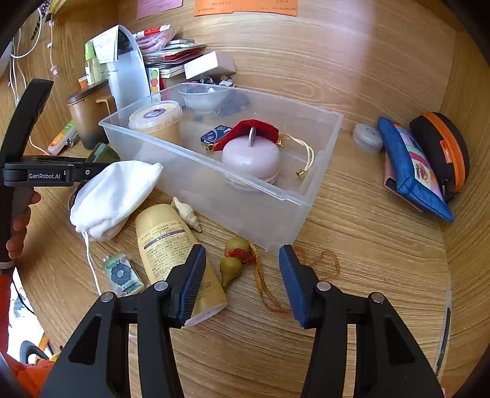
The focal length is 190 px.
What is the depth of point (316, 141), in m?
0.22
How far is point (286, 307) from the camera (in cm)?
12.5
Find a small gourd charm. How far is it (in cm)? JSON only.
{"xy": [234, 257], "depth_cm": 13.7}
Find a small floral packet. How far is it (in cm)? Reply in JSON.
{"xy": [122, 275], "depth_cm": 12.1}
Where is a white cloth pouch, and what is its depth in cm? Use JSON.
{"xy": [113, 190], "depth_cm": 13.7}
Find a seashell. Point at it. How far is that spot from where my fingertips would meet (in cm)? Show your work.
Where the fingertips would meet: pixel (243, 255), depth ≈ 12.9 cm
Seashell: pixel (186, 214), depth ≈ 16.4 cm
Forward = object depth - fingertip depth = 16.4 - 12.9 = 3.5 cm
Right of the fingertips ≈ -5.1 cm
Down from the fingertips ≈ -2.7 cm
Straight-line distance = √(forward² + right² + down²) = √(3.5² + (-5.1)² + (-2.7)²) = 6.7 cm
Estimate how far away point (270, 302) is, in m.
0.13
